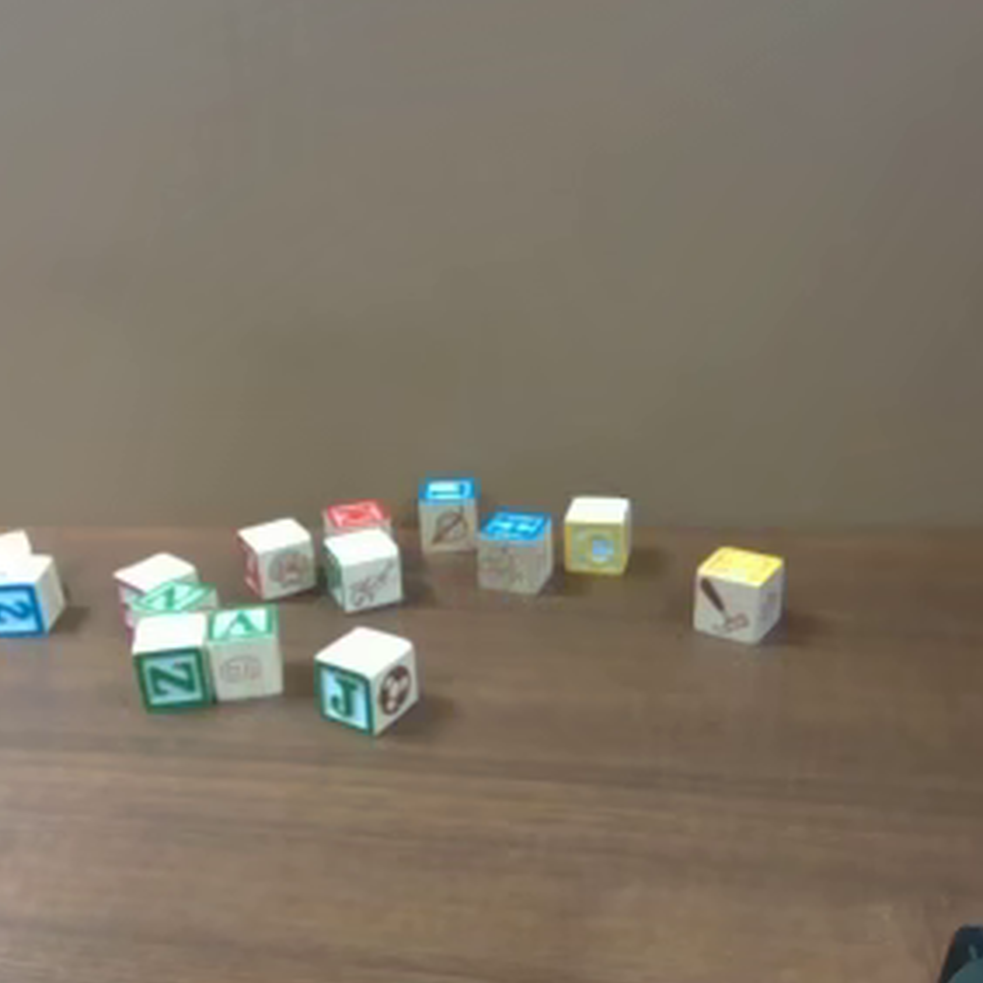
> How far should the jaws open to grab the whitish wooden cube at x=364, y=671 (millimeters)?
43 millimeters.
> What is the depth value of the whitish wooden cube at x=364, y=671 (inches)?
17.9 inches.
